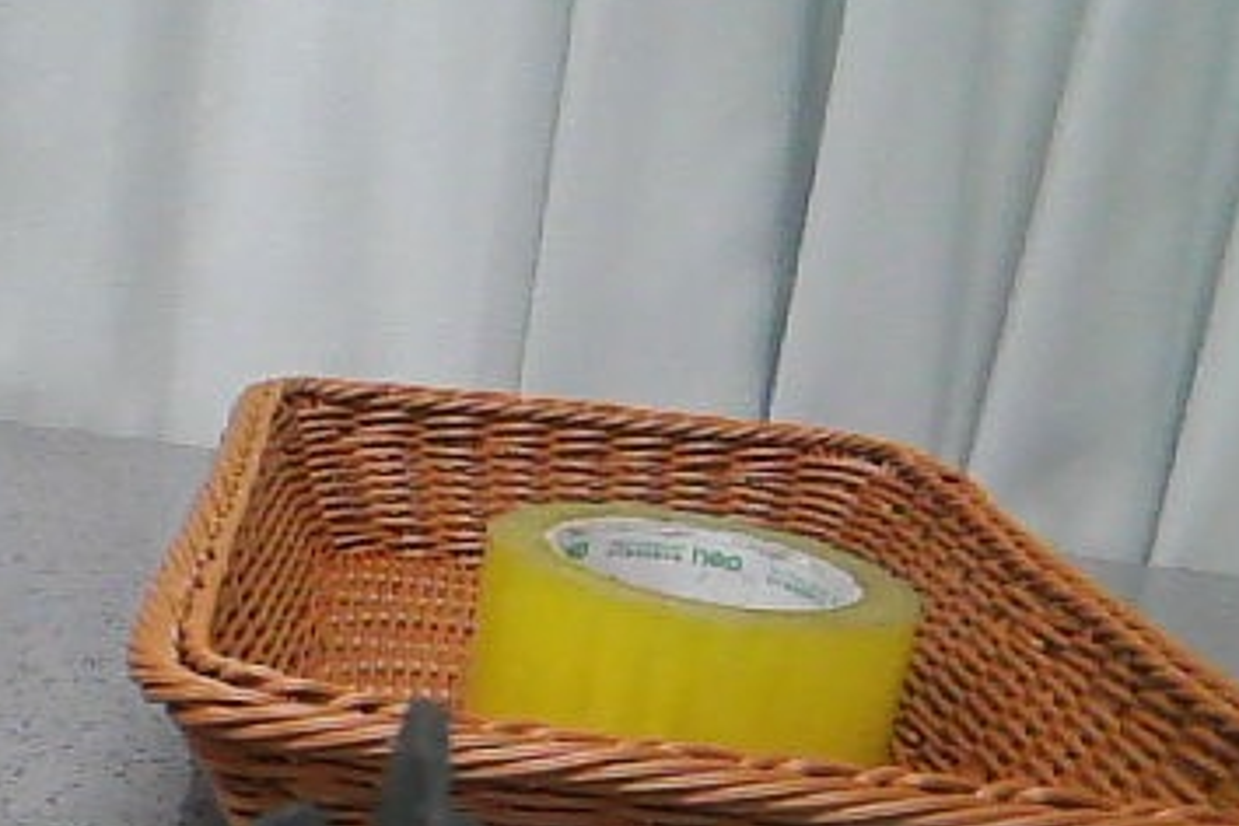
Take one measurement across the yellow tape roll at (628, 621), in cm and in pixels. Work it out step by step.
Physical size ~ 10.4 cm
Edges: (481, 598), (907, 663)
Apparent size = sqrt((907 - 481)**2 + (663 - 598)**2) = 431 px
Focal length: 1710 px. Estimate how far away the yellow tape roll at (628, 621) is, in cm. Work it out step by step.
Depth = focal length * physical size / apparent size = 1710 * 10.4 / 431 = 41.3 cm
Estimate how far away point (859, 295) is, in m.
0.765
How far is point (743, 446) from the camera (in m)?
0.616
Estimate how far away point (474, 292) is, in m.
0.771
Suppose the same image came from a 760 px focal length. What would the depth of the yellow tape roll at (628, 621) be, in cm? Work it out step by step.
Depth = focal length * physical size / apparent size = 760 * 10.4 / 431 = 18.3 cm
